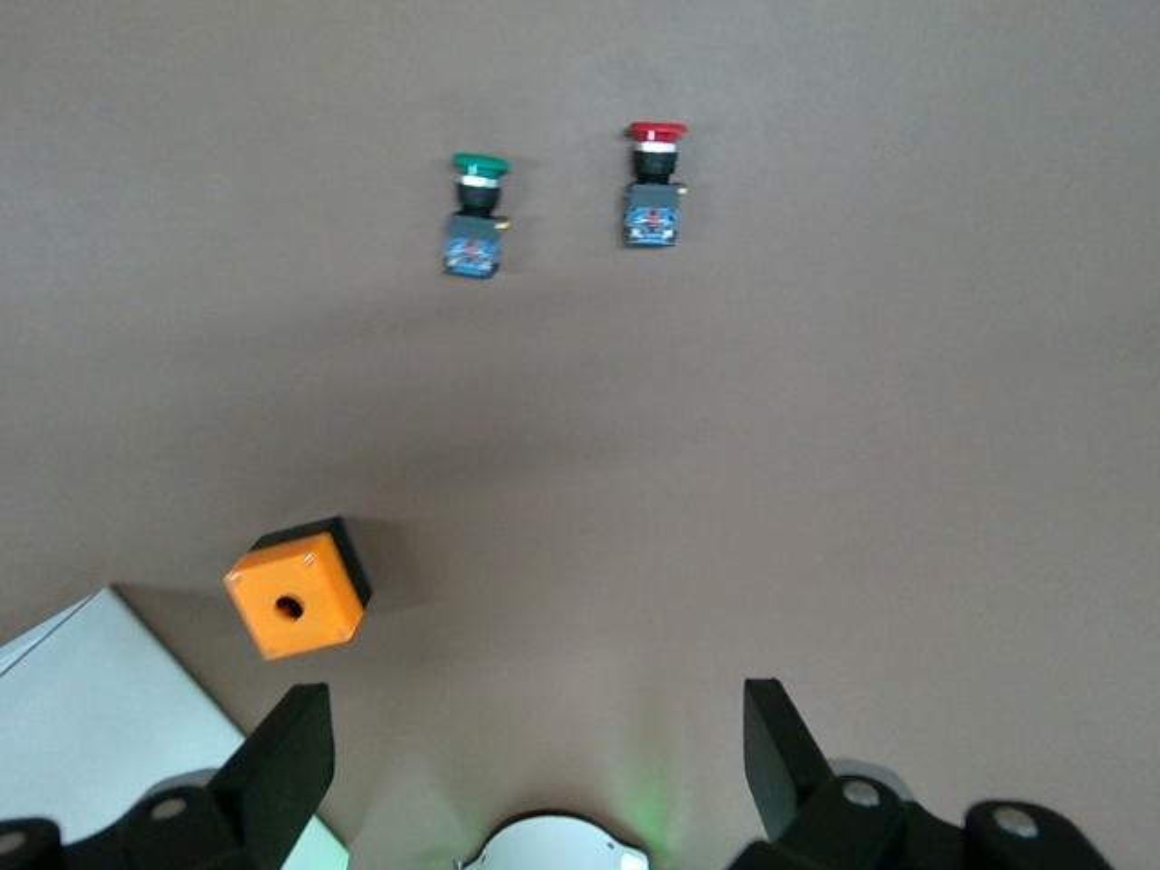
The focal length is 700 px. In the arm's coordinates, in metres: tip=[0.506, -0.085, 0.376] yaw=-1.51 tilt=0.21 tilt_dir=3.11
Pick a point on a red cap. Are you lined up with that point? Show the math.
Red cap: at (649, 131)
Going straight down, the gripper lands at: (573, 355)
Gap right in the picture ≈ 0.052 m
Gap up in the picture ≈ 0.153 m
Picture right, in the arm's axes = (cos(yaw), sin(yaw)) = (cos(-1.51), sin(-1.51)) = (0.061, -0.998)
Picture up, in the arm's axes = (-sin(yaw), cos(yaw)) = (0.998, 0.061)
Move = gap right * picture right + gap up * picture up = 0.052 * (0.061, -0.998) + 0.153 * (0.998, 0.061) = (0.156, -0.043) m
New position = tip + move = (0.506, -0.085) + (0.156, -0.043) = (0.662, -0.128) m
Distance to move = sqrt(0.156^2 + (-0.043)^2) = 0.162 m
Lined up (within 0.02 m)? 0.162 >= 0.02, so no
